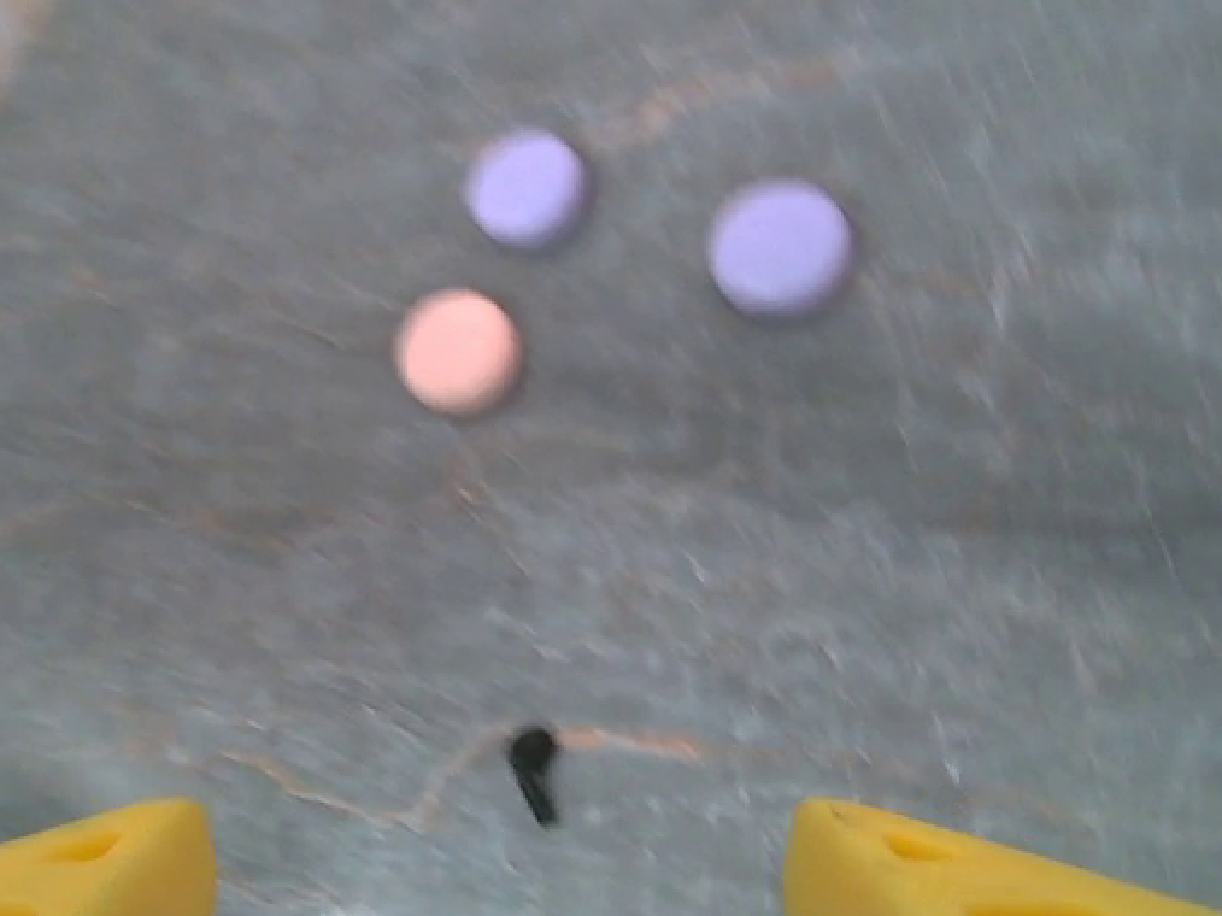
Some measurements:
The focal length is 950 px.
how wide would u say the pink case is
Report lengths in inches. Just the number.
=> 2.1
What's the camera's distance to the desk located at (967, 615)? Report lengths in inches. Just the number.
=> 11.4
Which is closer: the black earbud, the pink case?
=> black earbud
